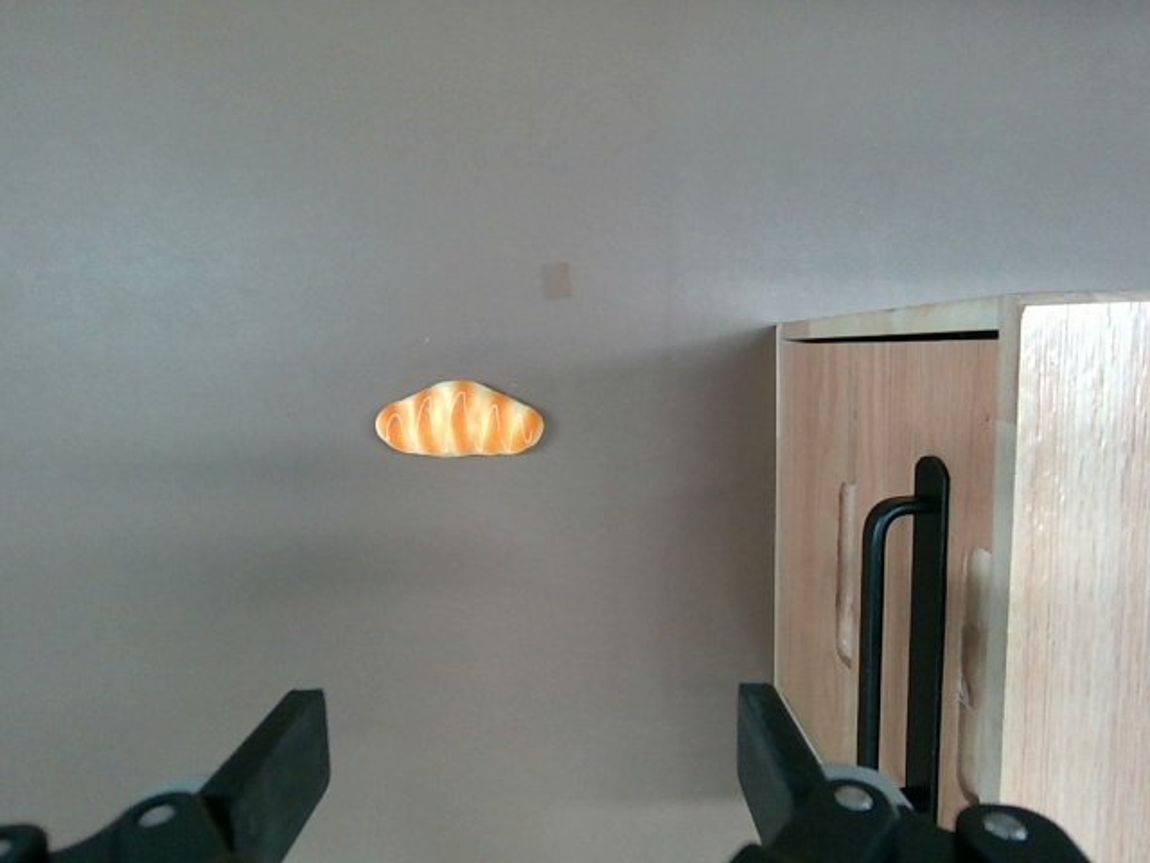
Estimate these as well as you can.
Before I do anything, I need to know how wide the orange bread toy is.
Around 0.060 meters, I'd say.

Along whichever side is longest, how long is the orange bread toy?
Probably 0.134 meters.

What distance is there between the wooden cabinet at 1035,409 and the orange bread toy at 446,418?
Looks like 0.406 meters.

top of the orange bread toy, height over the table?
Its top is 0.037 meters up.

